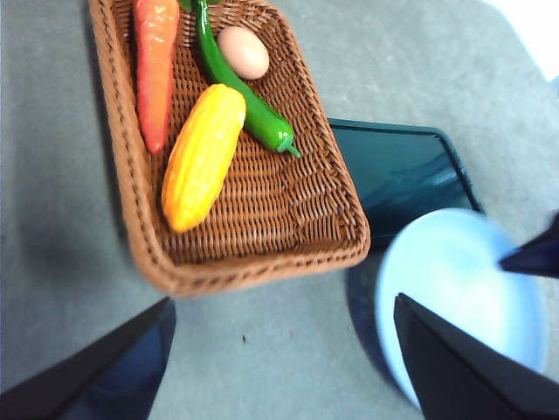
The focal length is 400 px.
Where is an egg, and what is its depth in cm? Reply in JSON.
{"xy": [243, 51], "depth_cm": 39.7}
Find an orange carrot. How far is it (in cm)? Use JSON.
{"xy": [155, 70], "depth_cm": 33.0}
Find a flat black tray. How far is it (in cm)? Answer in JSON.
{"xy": [403, 175], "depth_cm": 50.7}
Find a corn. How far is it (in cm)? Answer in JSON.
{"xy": [202, 156], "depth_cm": 30.6}
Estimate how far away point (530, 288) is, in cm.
43.5
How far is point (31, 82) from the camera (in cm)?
32.8
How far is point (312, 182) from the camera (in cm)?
37.4
